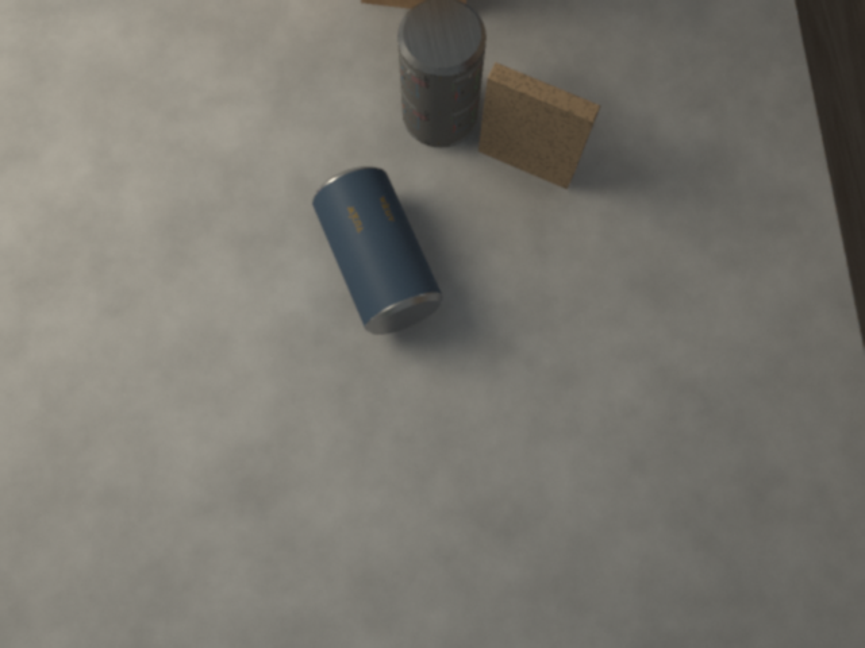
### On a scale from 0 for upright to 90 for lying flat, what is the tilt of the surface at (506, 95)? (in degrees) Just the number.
0

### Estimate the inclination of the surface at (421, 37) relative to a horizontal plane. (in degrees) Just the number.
0

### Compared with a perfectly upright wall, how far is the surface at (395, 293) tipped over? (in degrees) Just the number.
85

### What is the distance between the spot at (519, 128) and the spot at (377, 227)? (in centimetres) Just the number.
14

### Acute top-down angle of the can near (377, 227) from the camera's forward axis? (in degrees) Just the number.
24

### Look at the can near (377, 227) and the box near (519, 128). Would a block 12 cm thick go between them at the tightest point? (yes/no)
No.

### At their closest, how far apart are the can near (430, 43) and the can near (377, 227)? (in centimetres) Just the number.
5

